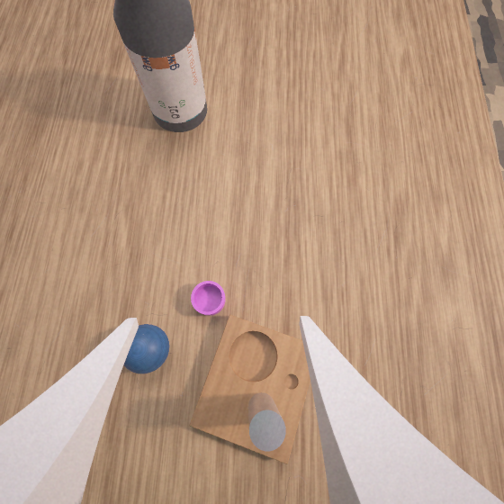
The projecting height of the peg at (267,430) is 6.7 cm.
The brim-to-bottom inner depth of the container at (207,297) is 1.2 cm.
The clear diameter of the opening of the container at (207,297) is 2.5 cm.
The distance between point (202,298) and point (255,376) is 8.4 cm.
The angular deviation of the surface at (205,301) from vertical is 90°.
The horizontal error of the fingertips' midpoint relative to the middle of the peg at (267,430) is 6.3 cm.
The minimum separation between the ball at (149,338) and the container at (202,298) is 3.2 cm.
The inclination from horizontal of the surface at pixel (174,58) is 90°.
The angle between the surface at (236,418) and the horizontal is 0°.
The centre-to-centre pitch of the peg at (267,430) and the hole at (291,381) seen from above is 3.2 cm.
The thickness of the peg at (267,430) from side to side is 2.2 cm.
